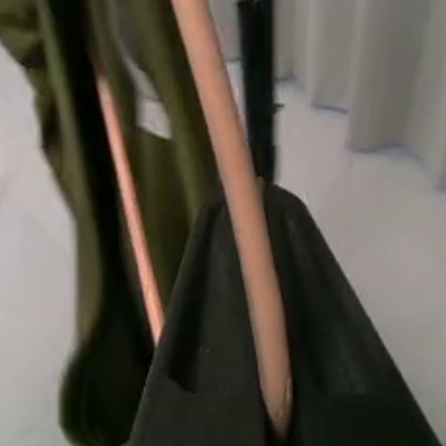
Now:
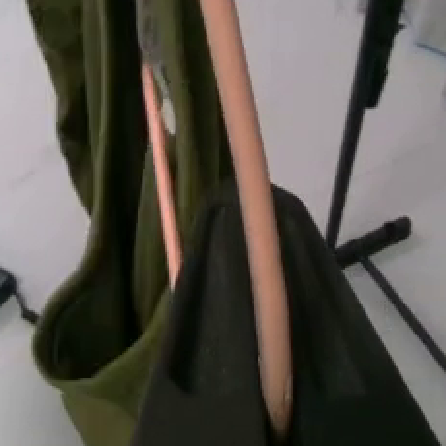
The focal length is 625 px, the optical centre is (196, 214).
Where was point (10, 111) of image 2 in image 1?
out of view
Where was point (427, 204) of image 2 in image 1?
[351, 259]
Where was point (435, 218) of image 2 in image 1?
[361, 271]
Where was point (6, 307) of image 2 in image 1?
out of view
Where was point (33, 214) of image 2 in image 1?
out of view
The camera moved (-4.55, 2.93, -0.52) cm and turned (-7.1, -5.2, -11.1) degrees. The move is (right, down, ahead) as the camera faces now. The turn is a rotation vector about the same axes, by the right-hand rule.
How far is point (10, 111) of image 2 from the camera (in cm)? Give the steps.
In image 1: out of view, so can't triangulate
Depth ≈ 156.5 cm
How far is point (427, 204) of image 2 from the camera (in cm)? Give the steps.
In image 1: (351, 259)
Lens distortion: small
Without the rotation = (351, 259) rotated by (7.1, 5.2, 11.1) degrees = (407, 217)
Shift in x = 407 − 427 = -20 px
Pixels from centre = 407 − 196 = 211 px
Depth = (focal length × move right − pixels from centre × move ahead) ÷ shift = (625 × (-4.55) − 211 × (-0.52)) ÷ (-20) = (-2843.75 − (-109.72)) ÷ (-20) = -2734.03 ÷ (-20) = 136.7 cm
